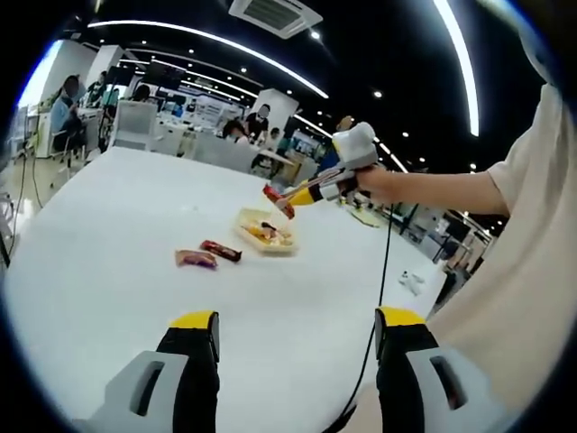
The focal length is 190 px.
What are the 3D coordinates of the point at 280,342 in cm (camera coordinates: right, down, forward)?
(-2.0, 19.5, 26.9)

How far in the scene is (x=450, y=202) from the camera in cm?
25.0

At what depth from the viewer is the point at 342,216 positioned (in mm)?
1252

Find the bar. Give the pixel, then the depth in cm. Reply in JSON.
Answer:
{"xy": [278, 198], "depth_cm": 37.0}

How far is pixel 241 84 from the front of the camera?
4.674 metres

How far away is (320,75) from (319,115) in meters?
1.918

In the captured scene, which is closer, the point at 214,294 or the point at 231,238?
the point at 214,294

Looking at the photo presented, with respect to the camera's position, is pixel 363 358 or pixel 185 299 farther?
pixel 363 358

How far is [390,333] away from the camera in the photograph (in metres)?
0.074

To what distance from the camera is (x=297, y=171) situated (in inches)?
185.34

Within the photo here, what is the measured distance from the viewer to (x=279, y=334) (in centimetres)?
28.4

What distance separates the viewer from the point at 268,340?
0.865 feet

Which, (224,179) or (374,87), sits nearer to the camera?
(224,179)

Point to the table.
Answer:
(108,271)

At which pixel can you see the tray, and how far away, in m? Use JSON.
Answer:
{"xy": [264, 231], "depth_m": 0.550}

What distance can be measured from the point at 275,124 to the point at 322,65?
2480 mm

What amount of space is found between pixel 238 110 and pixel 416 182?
6102mm

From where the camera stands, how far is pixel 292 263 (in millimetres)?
500

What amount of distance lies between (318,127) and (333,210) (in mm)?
4967

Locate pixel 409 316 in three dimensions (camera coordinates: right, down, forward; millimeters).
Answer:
(67, 54, 86)
